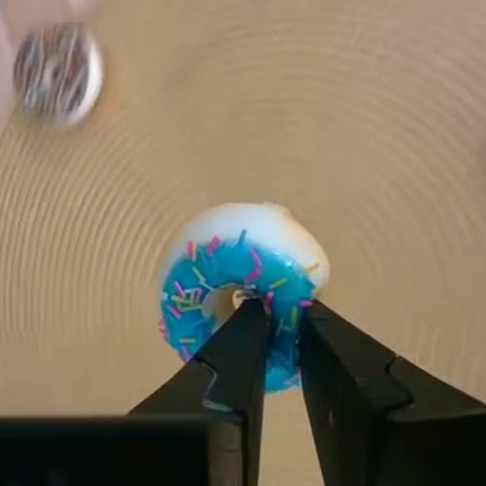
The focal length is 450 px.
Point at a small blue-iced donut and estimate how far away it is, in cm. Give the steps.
Location: (247, 254)
Opposite edges: (165, 268), (305, 307)
Apparent size = √((305 - 165)² + (307 - 268)²) = 145 px
Actual size ≈ 3.5 cm
Depth = focal length × actual size / apparent size = 450 × 3.5 / 145 = 10.9 cm
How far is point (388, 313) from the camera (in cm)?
19.1
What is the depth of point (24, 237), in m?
0.252
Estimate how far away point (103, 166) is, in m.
0.234
